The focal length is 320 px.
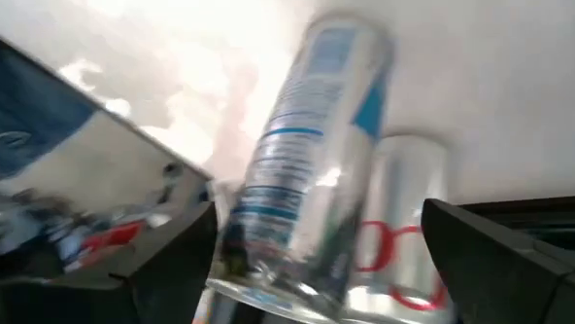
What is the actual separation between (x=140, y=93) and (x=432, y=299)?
0.879 feet

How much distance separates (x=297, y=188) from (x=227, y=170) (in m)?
0.259

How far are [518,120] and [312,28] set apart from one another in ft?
0.422

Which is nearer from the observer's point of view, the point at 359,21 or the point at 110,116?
the point at 359,21

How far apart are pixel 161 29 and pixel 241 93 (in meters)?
0.066

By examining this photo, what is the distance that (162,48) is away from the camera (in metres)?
0.216

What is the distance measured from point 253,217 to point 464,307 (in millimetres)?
68

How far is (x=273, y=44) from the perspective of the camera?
0.185m

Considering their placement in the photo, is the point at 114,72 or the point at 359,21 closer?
the point at 359,21

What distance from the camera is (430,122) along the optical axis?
7.84 inches

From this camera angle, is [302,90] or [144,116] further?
[144,116]

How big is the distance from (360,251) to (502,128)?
114 mm

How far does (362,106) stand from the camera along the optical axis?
132 mm

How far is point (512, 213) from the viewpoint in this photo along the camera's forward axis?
0.242m

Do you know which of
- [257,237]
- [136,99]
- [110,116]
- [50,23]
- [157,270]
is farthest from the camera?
[110,116]

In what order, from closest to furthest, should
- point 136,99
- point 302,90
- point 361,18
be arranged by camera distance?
point 302,90, point 361,18, point 136,99

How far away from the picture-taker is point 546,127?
0.577ft

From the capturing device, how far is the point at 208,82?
0.234 meters

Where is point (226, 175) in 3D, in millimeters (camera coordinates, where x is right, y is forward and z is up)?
(-72, 372, -16)

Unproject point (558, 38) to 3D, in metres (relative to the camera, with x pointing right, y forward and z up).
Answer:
(0.118, 0.135, 0.054)

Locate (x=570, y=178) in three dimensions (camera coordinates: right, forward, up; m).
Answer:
(0.187, 0.203, -0.011)

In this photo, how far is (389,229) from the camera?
169 mm

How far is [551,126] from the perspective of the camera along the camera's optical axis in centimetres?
17.4
